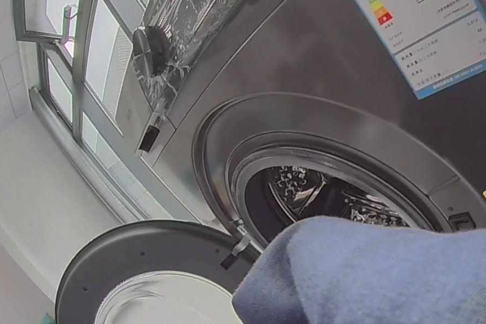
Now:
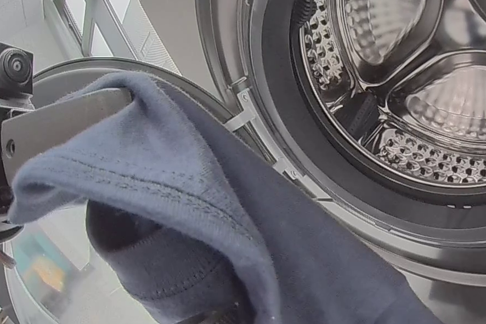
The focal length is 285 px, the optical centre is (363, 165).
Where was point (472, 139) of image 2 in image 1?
hidden
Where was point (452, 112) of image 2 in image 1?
hidden
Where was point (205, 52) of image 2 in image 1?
[209, 204]
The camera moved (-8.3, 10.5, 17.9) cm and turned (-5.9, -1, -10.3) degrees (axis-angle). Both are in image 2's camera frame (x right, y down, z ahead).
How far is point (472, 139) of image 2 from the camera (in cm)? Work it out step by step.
Match in image 1: hidden, so can't triangulate
Estimated depth ≈ 50.6 cm
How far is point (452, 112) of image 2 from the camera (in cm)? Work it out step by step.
Match in image 1: hidden, so can't triangulate
Estimated depth ≈ 52.1 cm
